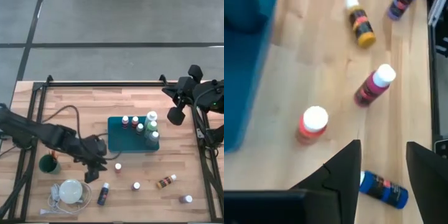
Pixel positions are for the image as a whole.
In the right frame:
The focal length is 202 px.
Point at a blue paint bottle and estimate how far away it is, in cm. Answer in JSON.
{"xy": [382, 191], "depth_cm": 26.6}
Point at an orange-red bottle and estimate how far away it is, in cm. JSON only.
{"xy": [313, 123], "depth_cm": 19.8}
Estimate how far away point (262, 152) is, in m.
0.249
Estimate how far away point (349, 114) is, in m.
0.293
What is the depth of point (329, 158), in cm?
27.2
